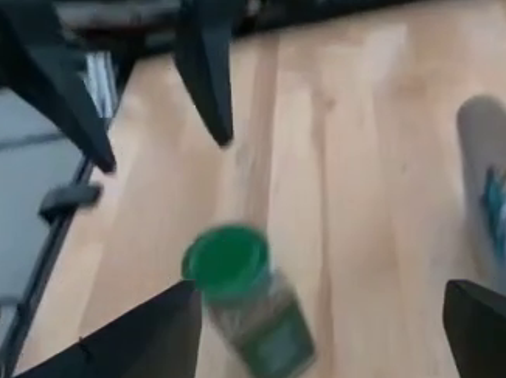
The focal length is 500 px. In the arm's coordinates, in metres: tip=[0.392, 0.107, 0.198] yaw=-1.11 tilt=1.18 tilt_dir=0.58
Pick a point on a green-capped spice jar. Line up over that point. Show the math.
Green-capped spice jar: pixel (247, 293)
Going straight down, the gripper lands: below the image
Error right in the image: about -0.048 m
Error up in the image: about 0.073 m
Image right, in the arm's axes = (cos(yaw), sin(yaw)) = (cos(-1.11), sin(-1.11)) = (0.445, -0.896)
Image up, in the arm's axes = (-sin(yaw), cos(yaw)) = (0.896, 0.445)
Move = error right * image right + error up * image up = -0.048 * (0.445, -0.896) + 0.073 * (0.896, 0.445) = (0.044, 0.075) m
Goal = tip + move = (0.392, 0.107) + (0.044, 0.075) = (0.436, 0.182) m
Distance to move = sqrt(0.044^2 + 0.075^2) = 0.087 m
Lined up to begin with (within 0.02 m)? 0.087 >= 0.02, so no
